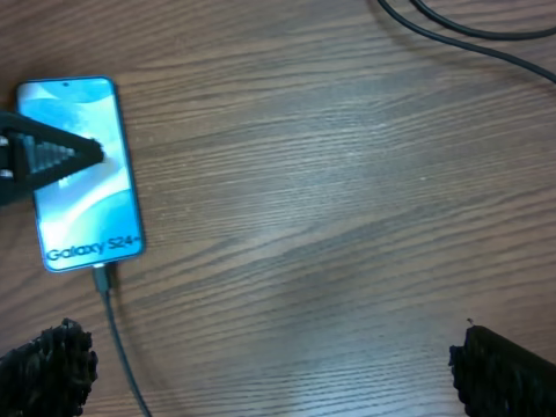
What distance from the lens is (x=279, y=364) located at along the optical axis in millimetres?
314

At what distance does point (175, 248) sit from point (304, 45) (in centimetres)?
20.3

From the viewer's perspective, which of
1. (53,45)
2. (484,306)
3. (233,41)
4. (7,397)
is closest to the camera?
(7,397)

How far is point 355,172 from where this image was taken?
0.307m

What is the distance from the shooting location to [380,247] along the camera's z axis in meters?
0.304

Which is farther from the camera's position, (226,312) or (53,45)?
(53,45)

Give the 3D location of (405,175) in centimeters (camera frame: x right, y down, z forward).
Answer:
(10.3, -2.7, 30.2)

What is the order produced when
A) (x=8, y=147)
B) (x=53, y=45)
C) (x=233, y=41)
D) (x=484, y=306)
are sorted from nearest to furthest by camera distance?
(x=8, y=147), (x=484, y=306), (x=233, y=41), (x=53, y=45)

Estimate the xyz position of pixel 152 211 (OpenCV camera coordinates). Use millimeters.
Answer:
(-109, 3, 328)

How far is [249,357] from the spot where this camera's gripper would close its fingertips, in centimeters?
24.1

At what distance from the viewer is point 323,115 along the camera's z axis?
0.311 m

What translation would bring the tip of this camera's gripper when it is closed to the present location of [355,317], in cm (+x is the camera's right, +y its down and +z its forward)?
(6.2, 5.5, 21.1)

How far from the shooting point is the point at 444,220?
11.73 inches

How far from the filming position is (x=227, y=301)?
1.049 ft

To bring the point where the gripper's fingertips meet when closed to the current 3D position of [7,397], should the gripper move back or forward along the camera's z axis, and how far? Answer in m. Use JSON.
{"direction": "back", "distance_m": 0.028}

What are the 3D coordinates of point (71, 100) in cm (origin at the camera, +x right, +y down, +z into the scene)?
(-17.5, -9.2, 31.7)

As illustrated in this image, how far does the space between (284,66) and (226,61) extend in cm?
5.0

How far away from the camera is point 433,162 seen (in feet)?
0.982

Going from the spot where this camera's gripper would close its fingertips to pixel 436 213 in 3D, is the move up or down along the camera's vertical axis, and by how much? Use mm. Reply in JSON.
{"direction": "up", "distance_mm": 30}

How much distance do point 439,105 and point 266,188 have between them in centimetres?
15.4

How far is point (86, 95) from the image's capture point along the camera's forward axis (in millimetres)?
319

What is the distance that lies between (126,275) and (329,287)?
17.7 centimetres

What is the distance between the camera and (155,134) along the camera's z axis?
0.328 metres

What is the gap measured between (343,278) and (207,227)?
0.398 ft

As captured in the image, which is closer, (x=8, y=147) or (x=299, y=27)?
(x=8, y=147)

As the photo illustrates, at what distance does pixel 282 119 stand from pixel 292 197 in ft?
0.215

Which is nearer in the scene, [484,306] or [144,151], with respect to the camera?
[484,306]
